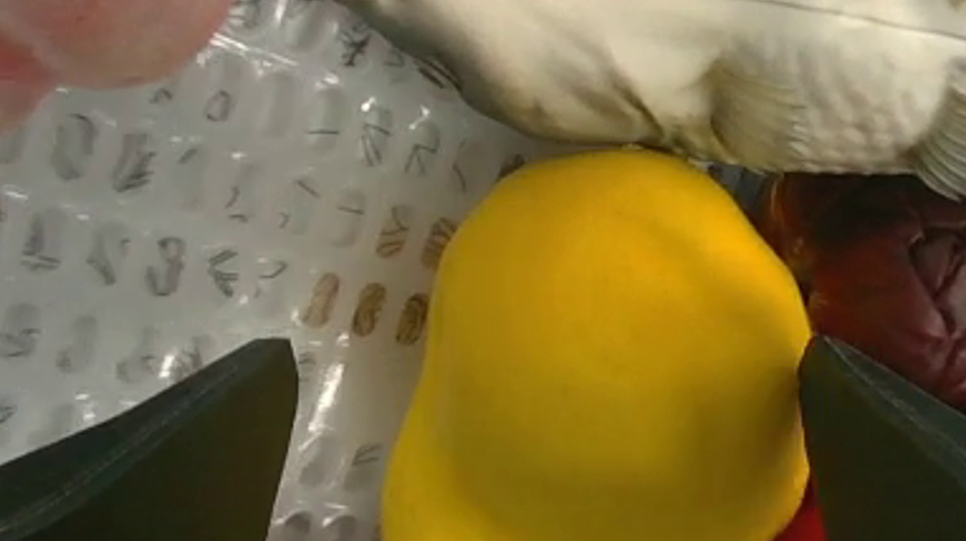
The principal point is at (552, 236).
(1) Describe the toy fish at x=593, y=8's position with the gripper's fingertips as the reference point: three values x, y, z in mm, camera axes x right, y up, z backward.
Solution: [7, 52, 5]
